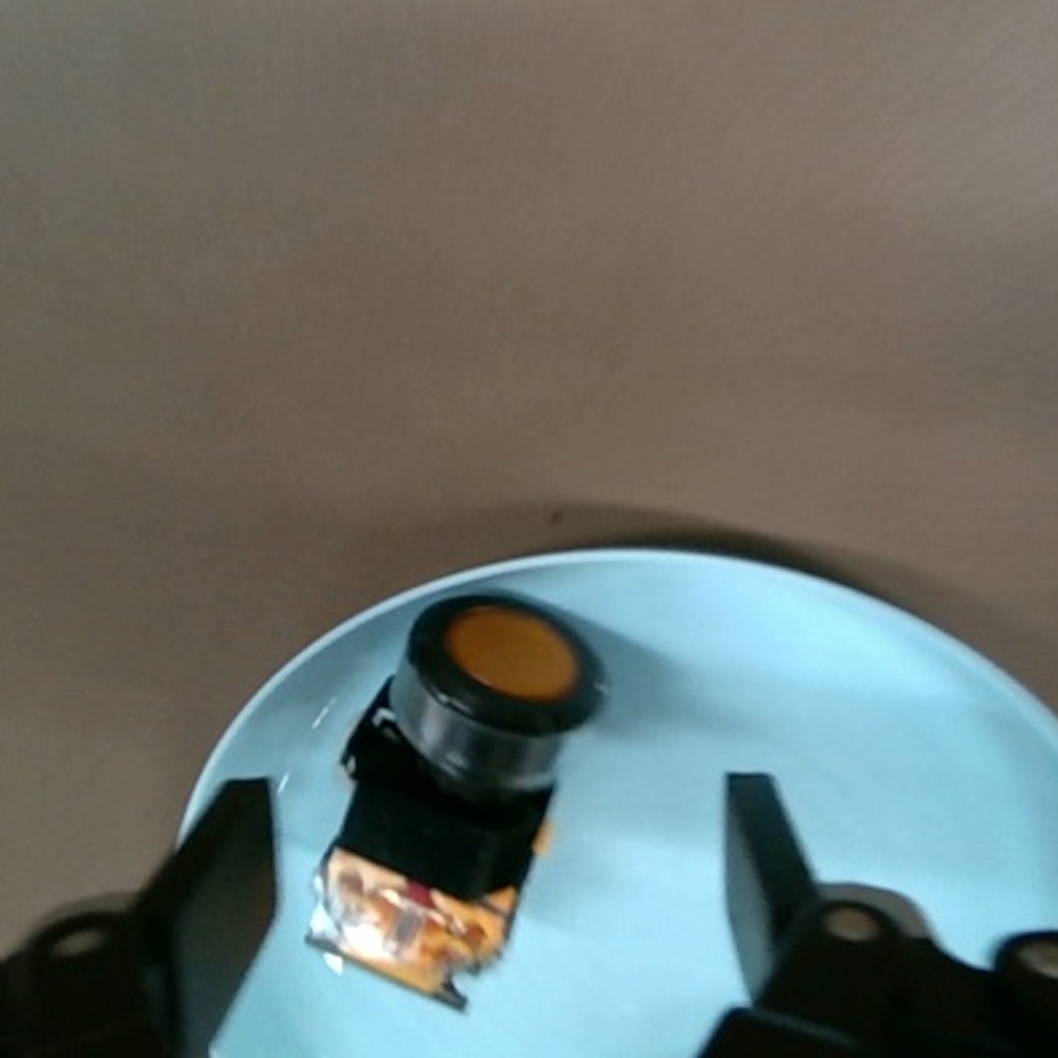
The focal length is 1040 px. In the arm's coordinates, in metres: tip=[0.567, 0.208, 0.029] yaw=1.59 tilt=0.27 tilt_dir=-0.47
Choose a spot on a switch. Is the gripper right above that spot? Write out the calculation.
Switch: pixel (460, 805)
Where the gripper would land: (509, 791)
Gap right in the picture ≈ -0.009 m
Gap up in the picture ≈ -0.005 m
Picture right, in the arm's axes = (cos(yaw), sin(yaw)) = (cos(1.59), sin(1.59)) = (-0.019, 1.000)
Picture up, in the arm's axes = (-sin(yaw), cos(yaw)) = (-1.000, -0.019)
Move = gap right × picture right + gap up × picture up = -0.009 × (-0.019, 1.000) + (-0.005) × (-1.000, -0.019) = (0.005, -0.009) m
Target = tip + move = (0.567, 0.208) + (0.005, -0.009) = (0.572, 0.199) m
Distance to move = √(0.005² + (-0.009)²) = 0.010 m
Lined up (within 0.02 m)? 0.010 < 0.02, so yes
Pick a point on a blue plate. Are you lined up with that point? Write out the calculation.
Blue plate: pixel (907, 789)
Where the gripper would land: (509, 791)
Gap right in the picture ≈ 0.070 m
Gap up in the picture ≈ -0.016 m
Picture right, in the arm's axes = (cos(yaw), sin(yaw)) = (cos(1.59), sin(1.59)) = (-0.019, 1.000)
Picture up, in the arm's axes = (-sin(yaw), cos(yaw)) = (-1.000, -0.019)
Move = gap right × picture right + gap up × picture up = 0.070 × (-0.019, 1.000) + (-0.016) × (-1.000, -0.019) = (0.015, 0.070) m
Target = tip + move = (0.567, 0.208) + (0.015, 0.070) = (0.582, 0.278) m
Distance to move = √(0.015² + 0.070²) = 0.072 m
Lined up (within 0.02 m)? 0.072 ≥ 0.02, so no
